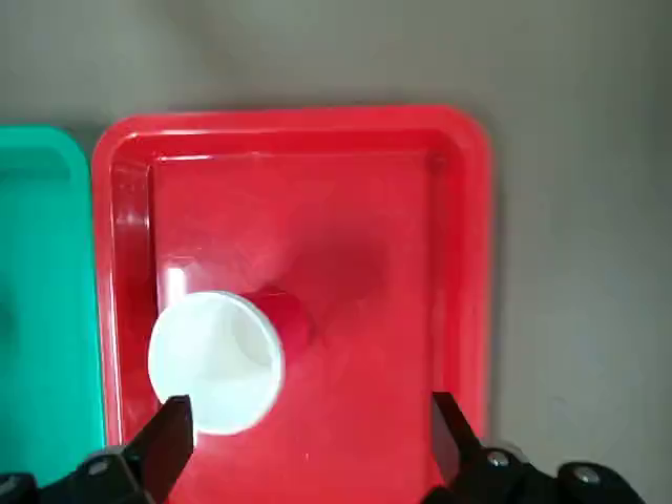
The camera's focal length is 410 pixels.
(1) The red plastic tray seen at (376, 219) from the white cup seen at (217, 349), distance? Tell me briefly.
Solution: approx 14.5 cm
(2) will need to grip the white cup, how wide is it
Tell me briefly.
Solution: 6.9 cm
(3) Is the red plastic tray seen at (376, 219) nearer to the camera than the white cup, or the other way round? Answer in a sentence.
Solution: The white cup is nearer the lens.
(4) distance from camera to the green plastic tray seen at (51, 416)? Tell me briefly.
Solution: About 33.0 cm from the camera.
